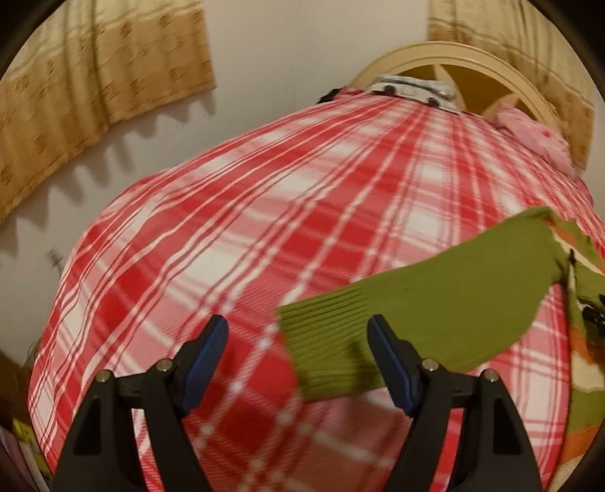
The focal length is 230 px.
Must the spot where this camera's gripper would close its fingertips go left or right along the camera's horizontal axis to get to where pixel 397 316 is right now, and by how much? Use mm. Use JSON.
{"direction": "right", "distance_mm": 73}

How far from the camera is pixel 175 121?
3.116 feet

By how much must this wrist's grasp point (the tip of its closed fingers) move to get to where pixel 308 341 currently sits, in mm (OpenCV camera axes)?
(9, 20, 15)

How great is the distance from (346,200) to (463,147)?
47.8cm

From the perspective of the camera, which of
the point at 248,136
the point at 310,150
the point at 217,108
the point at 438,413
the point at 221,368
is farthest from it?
the point at 217,108

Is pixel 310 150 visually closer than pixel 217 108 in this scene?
Yes

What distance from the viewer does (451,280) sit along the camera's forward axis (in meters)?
0.169

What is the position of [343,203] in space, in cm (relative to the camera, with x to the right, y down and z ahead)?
(5.5, -6.4, 25.8)

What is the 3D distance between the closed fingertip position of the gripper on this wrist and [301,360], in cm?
3.2

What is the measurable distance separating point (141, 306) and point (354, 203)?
24.9cm

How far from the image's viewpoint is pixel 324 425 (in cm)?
11.2

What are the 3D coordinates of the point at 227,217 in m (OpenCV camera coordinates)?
(-0.075, -0.046, 0.247)

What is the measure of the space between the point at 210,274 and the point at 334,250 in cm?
11.3

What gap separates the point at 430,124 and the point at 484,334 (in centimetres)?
75.6

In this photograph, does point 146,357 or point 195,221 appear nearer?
point 146,357

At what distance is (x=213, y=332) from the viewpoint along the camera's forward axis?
9.8cm

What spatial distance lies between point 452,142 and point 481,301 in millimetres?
535

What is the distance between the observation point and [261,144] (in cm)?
41.1

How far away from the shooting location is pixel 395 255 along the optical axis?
200 mm

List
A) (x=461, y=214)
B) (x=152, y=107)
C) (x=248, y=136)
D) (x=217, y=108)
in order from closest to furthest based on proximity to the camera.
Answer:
(x=461, y=214)
(x=248, y=136)
(x=152, y=107)
(x=217, y=108)

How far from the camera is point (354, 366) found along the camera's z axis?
13.0 cm

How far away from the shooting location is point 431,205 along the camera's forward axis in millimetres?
257

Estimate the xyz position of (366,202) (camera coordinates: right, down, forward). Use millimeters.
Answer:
(84, -67, 259)

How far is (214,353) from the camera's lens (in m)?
0.097

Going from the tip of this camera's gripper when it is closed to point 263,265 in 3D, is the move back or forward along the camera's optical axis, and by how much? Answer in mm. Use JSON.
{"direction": "forward", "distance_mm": 69}

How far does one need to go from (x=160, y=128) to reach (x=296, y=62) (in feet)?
4.407

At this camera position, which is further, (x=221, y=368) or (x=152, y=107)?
(x=152, y=107)
